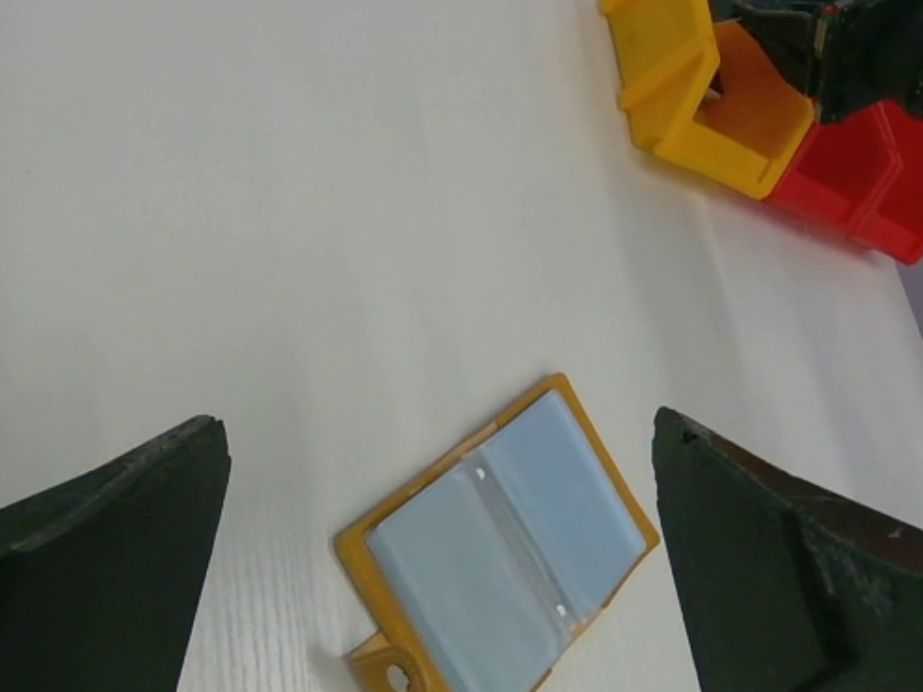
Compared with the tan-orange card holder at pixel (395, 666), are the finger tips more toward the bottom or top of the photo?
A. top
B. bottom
A. top
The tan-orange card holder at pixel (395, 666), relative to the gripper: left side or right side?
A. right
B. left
B. left
